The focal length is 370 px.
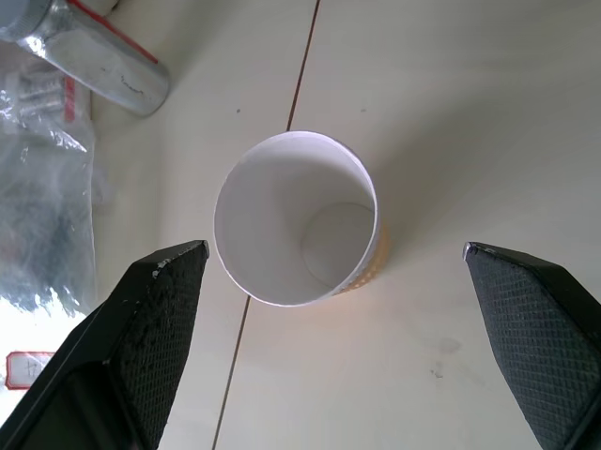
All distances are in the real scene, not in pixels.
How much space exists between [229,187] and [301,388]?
129 mm

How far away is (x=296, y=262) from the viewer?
0.207 metres

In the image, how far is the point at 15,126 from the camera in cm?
26.4

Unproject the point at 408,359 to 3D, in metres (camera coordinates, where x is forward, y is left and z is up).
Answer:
(0.195, -0.057, -0.070)

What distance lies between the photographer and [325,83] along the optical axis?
9.34 inches

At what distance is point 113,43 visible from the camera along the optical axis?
242 mm

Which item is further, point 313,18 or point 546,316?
point 313,18

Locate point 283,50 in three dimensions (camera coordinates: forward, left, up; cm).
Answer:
(25.4, 1.2, 12.1)

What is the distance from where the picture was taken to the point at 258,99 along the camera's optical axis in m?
0.255

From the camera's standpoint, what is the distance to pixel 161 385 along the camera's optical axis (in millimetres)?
70

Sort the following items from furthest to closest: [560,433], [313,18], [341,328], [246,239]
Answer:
1. [313,18]
2. [341,328]
3. [246,239]
4. [560,433]

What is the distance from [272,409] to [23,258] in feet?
0.661

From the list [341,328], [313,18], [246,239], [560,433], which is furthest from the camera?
[313,18]

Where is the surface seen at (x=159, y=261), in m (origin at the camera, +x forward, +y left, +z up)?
(0.076, 0.029, -0.007)

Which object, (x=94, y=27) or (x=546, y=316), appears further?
(x=94, y=27)

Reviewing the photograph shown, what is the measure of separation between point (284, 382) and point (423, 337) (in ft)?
0.276

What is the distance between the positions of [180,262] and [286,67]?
0.205 m

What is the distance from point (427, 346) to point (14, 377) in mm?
277

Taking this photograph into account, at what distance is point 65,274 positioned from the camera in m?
0.256

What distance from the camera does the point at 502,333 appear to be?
0.272 ft

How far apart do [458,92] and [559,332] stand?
0.566 feet

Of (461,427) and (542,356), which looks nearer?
(542,356)

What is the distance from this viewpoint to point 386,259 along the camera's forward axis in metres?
0.205
